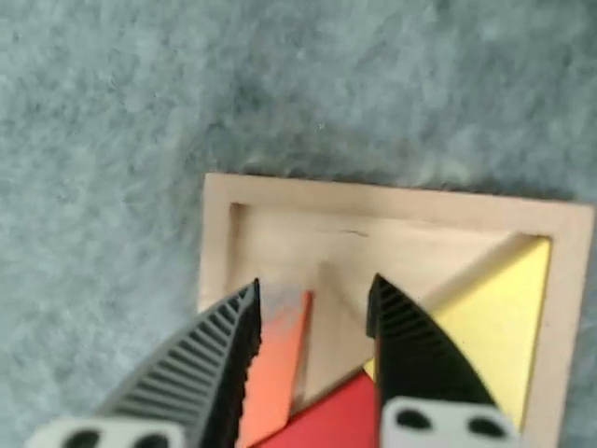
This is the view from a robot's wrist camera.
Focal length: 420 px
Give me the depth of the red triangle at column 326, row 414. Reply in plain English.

The red triangle at column 326, row 414 sits 143 millimetres from the camera.

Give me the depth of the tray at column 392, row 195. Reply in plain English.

The tray at column 392, row 195 sits 137 millimetres from the camera.

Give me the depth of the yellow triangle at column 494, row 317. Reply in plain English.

The yellow triangle at column 494, row 317 sits 130 millimetres from the camera.

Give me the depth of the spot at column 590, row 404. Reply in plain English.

The spot at column 590, row 404 sits 135 millimetres from the camera.

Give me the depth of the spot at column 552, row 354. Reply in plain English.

The spot at column 552, row 354 sits 129 millimetres from the camera.

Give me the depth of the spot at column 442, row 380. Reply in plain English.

The spot at column 442, row 380 sits 82 millimetres from the camera.

